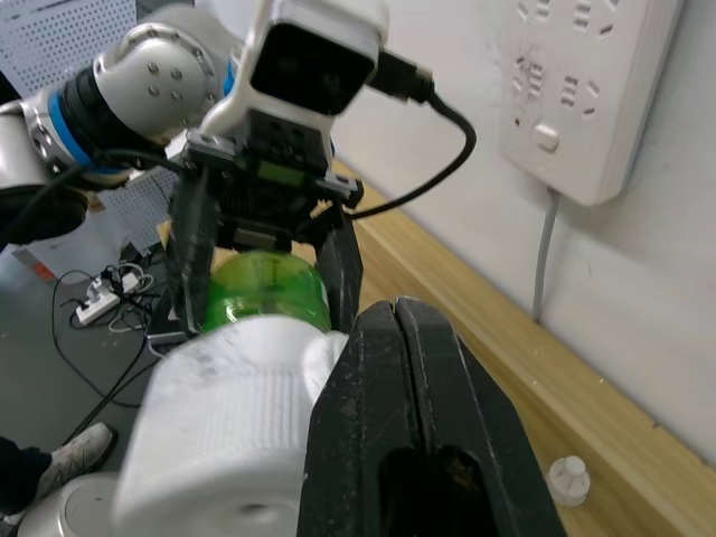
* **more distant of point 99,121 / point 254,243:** Point 99,121.
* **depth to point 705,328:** 0.28 m.
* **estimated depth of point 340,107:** 0.18 m.
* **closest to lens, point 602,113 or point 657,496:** Point 602,113.
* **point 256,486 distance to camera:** 0.08 m.
